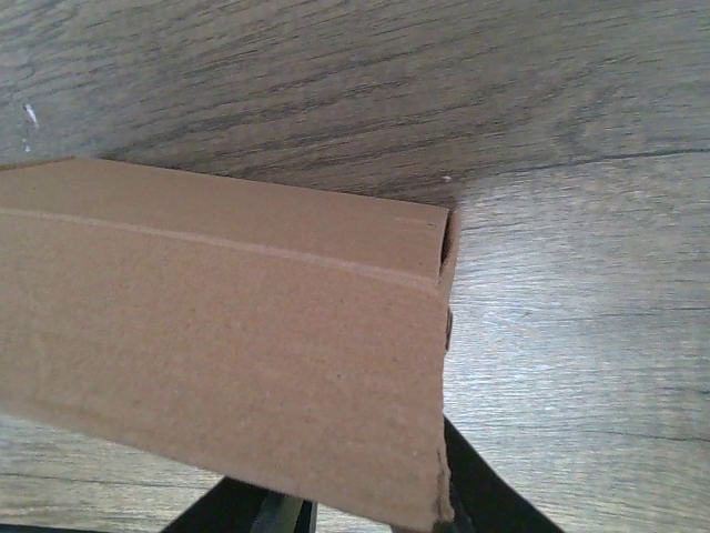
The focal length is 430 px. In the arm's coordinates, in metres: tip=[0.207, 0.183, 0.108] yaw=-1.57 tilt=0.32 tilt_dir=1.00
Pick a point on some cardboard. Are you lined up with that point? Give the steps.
Cardboard: pixel (242, 330)
Spot straight below the gripper: (421, 288)
Error right in the picture ≈ -0.023 m
Error up in the picture ≈ 0.022 m (as if seen from straight overhead; perspective puts the point's pixel below the landing spot)
Picture right, in the arm's axes = (cos(yaw), sin(yaw)) = (cos(-1.57), sin(-1.57)) = (0.001, -1.000)
Picture up, in the arm's axes = (-sin(yaw), cos(yaw)) = (1.000, 0.001)
Move = error right * picture right + error up * picture up = -0.023 * (0.001, -1.000) + 0.022 * (1.000, 0.001) = (0.022, 0.023) m
New position = tip + move = (0.207, 0.183) + (0.022, 0.023) = (0.229, 0.206) m
Length of the move = sqrt(0.022^2 + 0.023^2) = 0.032 m
Lined up (within 0.02 m)? 0.032 >= 0.02, so no
